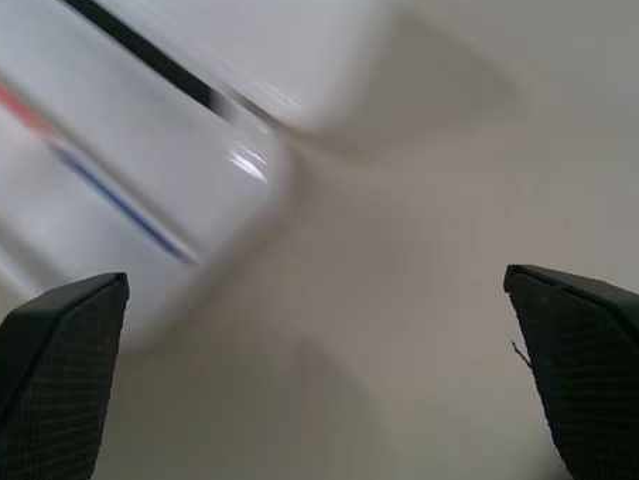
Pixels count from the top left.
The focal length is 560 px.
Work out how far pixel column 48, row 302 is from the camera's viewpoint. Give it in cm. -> Approximately 7.7 cm.
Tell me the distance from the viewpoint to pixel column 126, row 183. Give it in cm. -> Estimated at 18.5 cm.
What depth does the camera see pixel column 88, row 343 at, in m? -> About 0.080 m.
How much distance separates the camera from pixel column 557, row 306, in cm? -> Its depth is about 8.9 cm.
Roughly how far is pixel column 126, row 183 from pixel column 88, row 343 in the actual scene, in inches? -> About 4.6 in, straight-line.
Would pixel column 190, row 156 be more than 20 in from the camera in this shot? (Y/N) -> N
